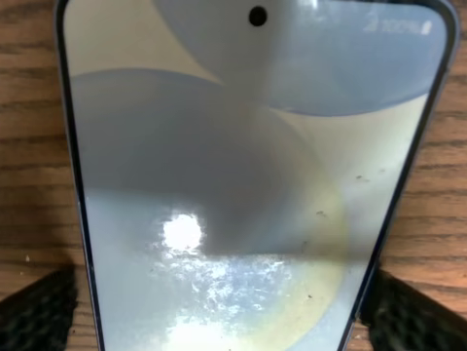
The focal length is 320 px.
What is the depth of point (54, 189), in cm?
8.2
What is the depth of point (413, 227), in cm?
8.7
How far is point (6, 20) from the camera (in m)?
0.065
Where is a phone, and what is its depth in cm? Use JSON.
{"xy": [249, 105], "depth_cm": 6.5}
